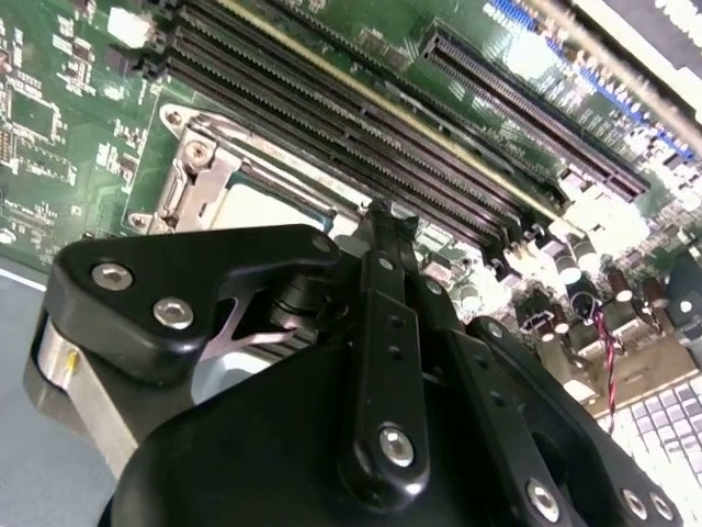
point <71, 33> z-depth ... 13.5 cm
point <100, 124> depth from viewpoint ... 15.6 cm
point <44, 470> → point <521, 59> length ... 22.6 cm
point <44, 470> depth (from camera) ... 16.9 cm
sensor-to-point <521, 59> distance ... 12.8 cm
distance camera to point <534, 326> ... 19.2 cm
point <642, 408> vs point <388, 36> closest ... point <388, 36>
